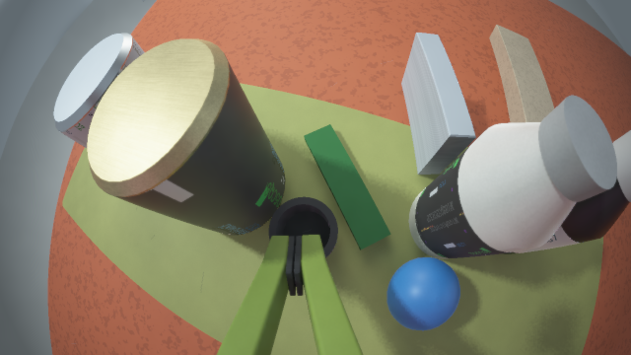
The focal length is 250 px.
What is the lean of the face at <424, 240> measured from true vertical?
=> 0 degrees
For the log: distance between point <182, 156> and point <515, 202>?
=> 10.5 centimetres
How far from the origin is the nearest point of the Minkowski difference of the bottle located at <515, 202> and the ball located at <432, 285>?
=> 0.4 centimetres
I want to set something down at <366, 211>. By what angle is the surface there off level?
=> 0 degrees
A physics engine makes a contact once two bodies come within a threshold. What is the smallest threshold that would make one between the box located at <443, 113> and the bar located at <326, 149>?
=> 4.1 centimetres
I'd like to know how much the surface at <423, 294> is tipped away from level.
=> 22 degrees
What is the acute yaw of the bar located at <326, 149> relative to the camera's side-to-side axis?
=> 65 degrees
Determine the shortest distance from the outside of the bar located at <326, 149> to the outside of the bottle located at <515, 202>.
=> 1.5 centimetres
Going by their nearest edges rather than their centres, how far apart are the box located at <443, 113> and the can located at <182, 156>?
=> 9.5 centimetres
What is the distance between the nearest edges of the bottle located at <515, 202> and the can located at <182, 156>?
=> 8.8 centimetres
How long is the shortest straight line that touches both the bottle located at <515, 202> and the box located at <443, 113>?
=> 0.8 centimetres
